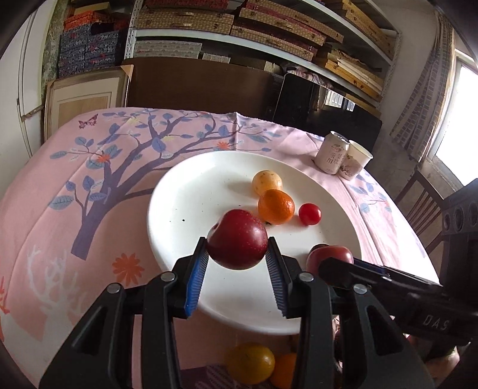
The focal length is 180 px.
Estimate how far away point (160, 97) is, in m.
0.86
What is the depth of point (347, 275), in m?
0.09
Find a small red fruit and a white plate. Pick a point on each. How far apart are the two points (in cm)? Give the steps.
Small red fruit: at (309, 212), depth ≈ 22.6 cm
White plate: at (209, 184), depth ≈ 24.2 cm
Offset in the image plane ≈ 13.6 cm
Depth offset = 24.2 − 22.6 = 1.6 cm
Total distance = √(offset in the image plane² + depth offset²) = √(13.6² + 1.6²) = 13.7 cm
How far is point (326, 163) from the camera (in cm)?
37.8
